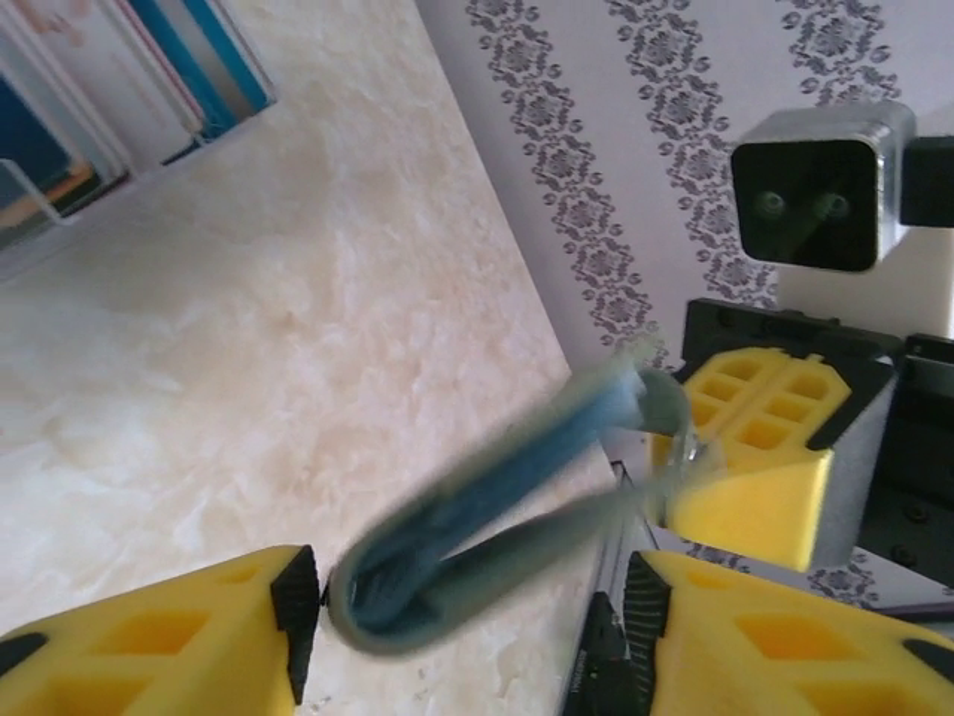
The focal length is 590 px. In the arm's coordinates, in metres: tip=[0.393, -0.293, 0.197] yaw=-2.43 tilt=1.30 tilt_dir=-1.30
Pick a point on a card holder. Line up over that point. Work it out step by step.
Card holder: at (447, 545)
Going straight down, the gripper lands at: (447, 581)
Gap right in the picture: about -0.002 m
Gap up in the picture: about 0.006 m
Picture right, in the arm's axes = (cos(yaw), sin(yaw)) = (cos(-2.43), sin(-2.43)) = (-0.757, -0.653)
Picture up, in the arm's axes = (-sin(yaw), cos(yaw)) = (0.653, -0.757)
Move = gap right * picture right + gap up * picture up = -0.002 * (-0.757, -0.653) + 0.006 * (0.653, -0.757) = (0.005, -0.003) m
Goal = tip + move = (0.393, -0.293) + (0.005, -0.003) = (0.398, -0.296) m
Distance to move = sqrt(0.005^2 + (-0.003)^2) = 0.006 m
Lined up before the move (within 0.02 m)? 0.006 < 0.02, so yes
